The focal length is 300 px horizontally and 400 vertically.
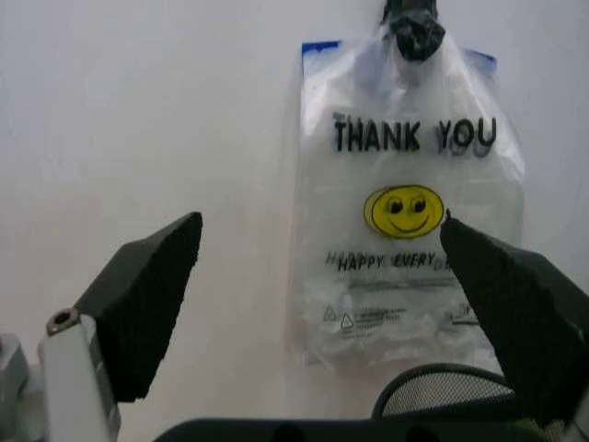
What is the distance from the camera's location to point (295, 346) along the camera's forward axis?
0.436 metres

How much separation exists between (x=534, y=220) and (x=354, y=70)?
42.7 cm

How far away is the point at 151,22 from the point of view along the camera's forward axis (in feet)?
1.242

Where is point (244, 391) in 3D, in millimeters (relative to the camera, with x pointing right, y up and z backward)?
(-85, -219, -509)

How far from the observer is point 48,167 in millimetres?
387

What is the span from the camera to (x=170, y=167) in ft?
1.369

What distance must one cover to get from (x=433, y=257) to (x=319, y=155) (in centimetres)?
20.8

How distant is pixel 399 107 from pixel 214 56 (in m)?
0.260

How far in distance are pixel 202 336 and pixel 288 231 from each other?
0.187 metres

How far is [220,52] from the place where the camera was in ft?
1.316

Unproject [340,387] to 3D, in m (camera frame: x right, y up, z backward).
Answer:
(0.085, -0.225, -0.539)

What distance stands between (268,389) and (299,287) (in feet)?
0.596

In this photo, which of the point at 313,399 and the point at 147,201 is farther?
the point at 313,399

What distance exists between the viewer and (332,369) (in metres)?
0.529

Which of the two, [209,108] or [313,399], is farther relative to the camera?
[313,399]

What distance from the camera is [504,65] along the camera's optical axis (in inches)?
19.12

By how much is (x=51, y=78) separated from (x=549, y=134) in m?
0.772

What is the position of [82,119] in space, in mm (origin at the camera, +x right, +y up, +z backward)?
(-275, 99, -385)

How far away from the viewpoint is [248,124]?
1.400 feet

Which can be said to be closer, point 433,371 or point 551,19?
point 433,371

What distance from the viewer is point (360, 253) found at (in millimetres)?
441
